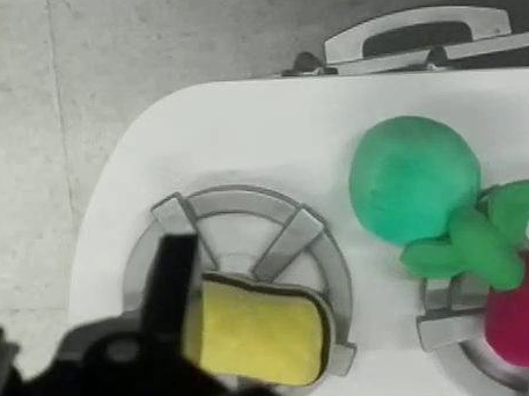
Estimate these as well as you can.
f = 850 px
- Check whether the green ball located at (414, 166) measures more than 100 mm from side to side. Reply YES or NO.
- NO
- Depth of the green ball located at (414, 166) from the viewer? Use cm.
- About 43 cm
